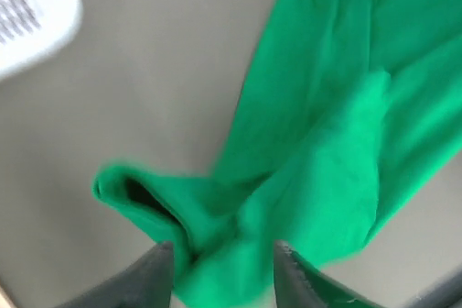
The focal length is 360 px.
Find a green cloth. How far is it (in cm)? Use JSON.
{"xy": [374, 79], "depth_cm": 37.6}
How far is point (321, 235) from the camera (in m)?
0.35
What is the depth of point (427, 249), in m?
0.46
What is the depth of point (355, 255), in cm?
44.0
